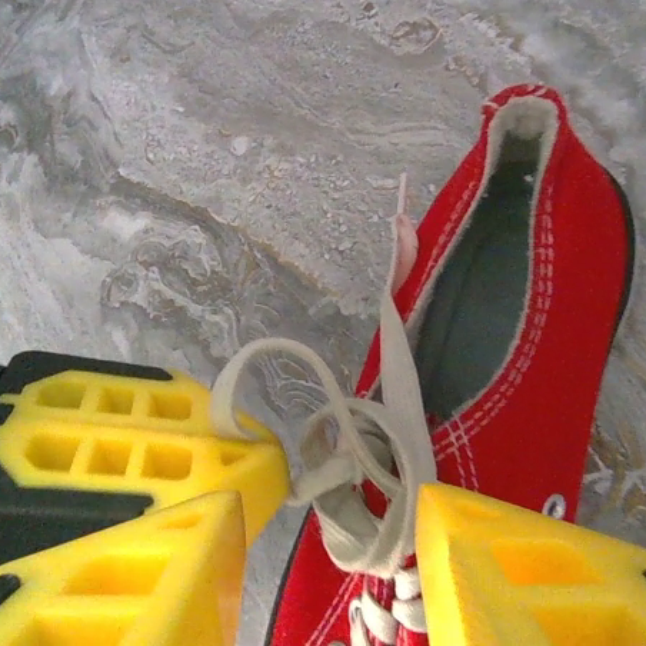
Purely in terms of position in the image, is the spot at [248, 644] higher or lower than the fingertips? Lower
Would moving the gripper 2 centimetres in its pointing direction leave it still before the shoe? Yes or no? Yes
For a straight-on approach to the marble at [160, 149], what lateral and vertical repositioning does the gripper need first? 8.8 centimetres left, 1.9 centimetres up
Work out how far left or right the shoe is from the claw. 3.9 centimetres right
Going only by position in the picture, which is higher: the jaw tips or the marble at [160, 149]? The marble at [160, 149]
